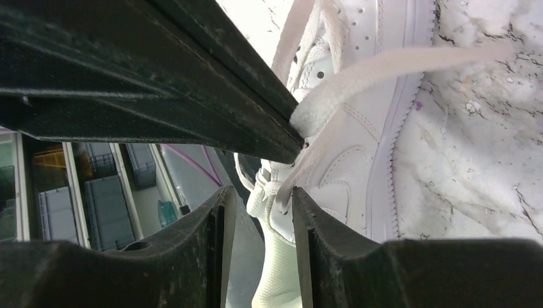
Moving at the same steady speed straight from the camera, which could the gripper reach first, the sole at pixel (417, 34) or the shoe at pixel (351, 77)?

the shoe

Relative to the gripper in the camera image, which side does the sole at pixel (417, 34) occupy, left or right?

right

